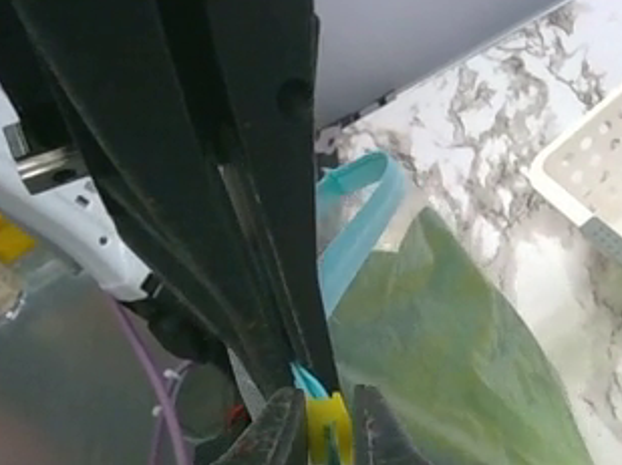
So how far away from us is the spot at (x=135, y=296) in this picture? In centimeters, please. 51.9 cm.
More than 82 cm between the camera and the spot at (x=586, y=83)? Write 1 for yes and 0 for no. 0
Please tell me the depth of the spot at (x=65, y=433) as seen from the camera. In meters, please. 0.727 m.
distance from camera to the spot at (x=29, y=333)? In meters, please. 0.873 m.
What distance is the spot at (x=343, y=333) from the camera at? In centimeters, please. 21.0 cm.
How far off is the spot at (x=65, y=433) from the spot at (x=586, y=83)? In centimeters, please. 54.4 cm.
